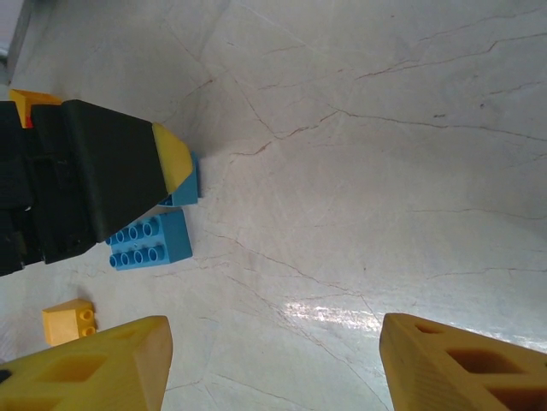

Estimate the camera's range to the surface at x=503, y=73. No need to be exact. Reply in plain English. From where the picture was taken, the surface at x=503, y=73 is about 117 mm away.
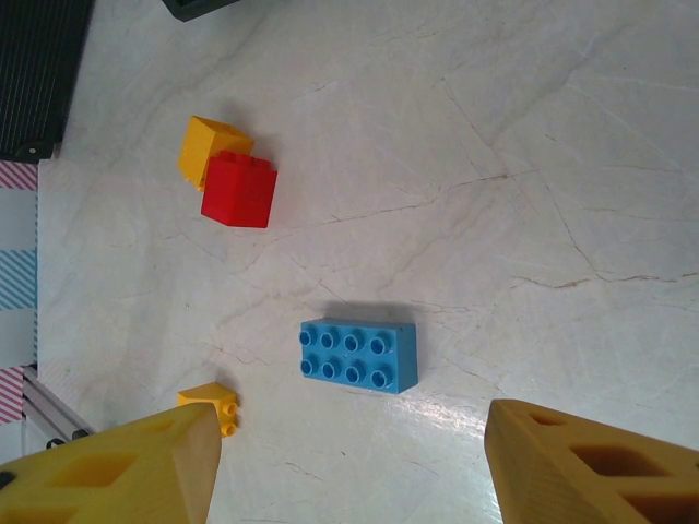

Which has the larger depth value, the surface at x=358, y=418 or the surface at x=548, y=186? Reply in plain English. Out of the surface at x=358, y=418 and the surface at x=548, y=186, the one further from the camera is the surface at x=358, y=418.
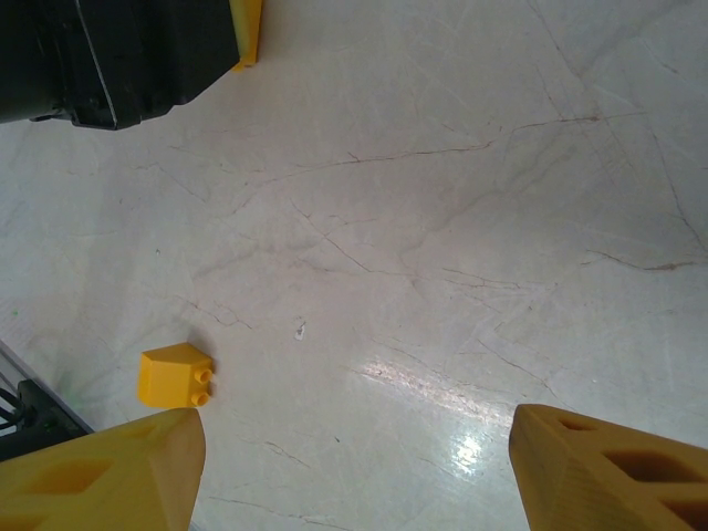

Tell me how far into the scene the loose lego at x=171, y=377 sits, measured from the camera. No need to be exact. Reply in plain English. Relative to the camera, the loose lego at x=171, y=377 sits at a depth of 259 mm.
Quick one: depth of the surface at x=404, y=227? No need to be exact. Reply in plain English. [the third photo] The z-distance from the camera to the surface at x=404, y=227 is 189 mm.
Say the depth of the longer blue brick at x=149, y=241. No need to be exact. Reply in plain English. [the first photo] The z-distance from the camera to the longer blue brick at x=149, y=241 is 216 mm.
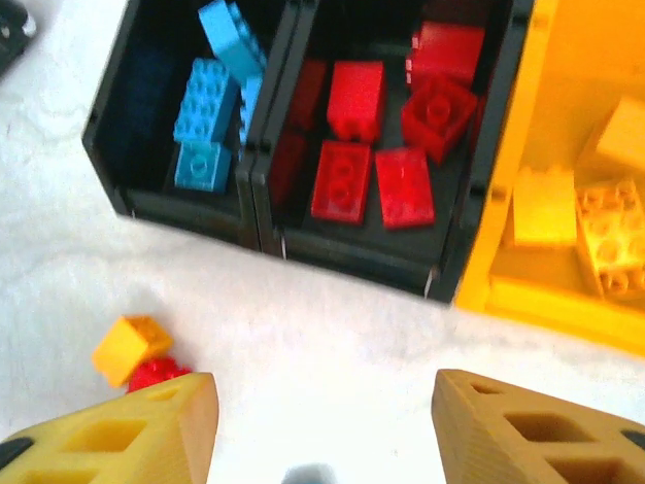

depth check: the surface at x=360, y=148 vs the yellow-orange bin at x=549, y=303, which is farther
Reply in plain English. From the camera's viewpoint, the farther of the surface at x=360, y=148 and the yellow-orange bin at x=549, y=303 is the surface at x=360, y=148.
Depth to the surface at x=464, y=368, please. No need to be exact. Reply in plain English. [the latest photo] The depth at the surface at x=464, y=368 is 255 mm.
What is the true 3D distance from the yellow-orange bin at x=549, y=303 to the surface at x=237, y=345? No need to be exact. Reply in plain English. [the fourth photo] The distance separating the yellow-orange bin at x=549, y=303 and the surface at x=237, y=345 is roughly 202 mm.
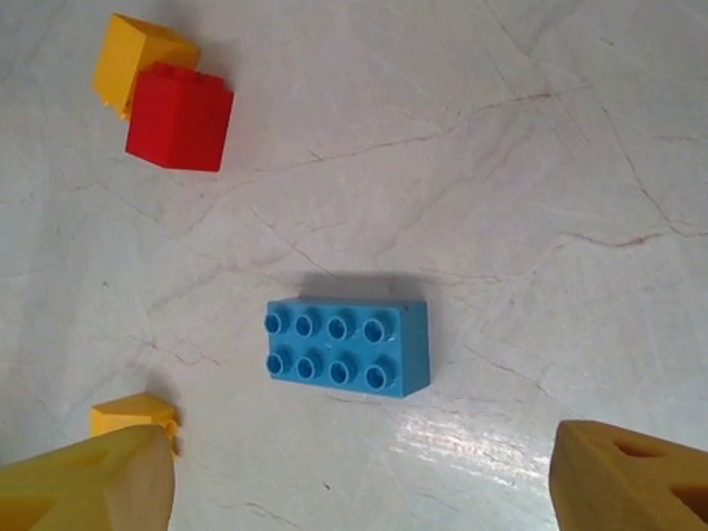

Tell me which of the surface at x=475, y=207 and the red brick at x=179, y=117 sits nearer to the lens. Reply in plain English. Between the surface at x=475, y=207 and the red brick at x=179, y=117, the one more in the foreground is the surface at x=475, y=207.
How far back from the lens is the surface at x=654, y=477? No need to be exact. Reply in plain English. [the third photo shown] The surface at x=654, y=477 has a depth from the camera of 71 mm.
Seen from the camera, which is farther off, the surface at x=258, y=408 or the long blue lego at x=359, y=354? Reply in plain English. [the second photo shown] Seen from the camera, of the surface at x=258, y=408 and the long blue lego at x=359, y=354 the further one is the surface at x=258, y=408.
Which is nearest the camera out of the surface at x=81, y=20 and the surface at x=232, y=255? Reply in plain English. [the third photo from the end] Checking the surface at x=81, y=20 against the surface at x=232, y=255, the one with less depth is the surface at x=81, y=20.
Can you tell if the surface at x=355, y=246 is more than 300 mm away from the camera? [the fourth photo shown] No.
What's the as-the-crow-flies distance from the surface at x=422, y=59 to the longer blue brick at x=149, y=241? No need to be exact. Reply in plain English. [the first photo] From the surface at x=422, y=59 to the longer blue brick at x=149, y=241 it is 180 mm.
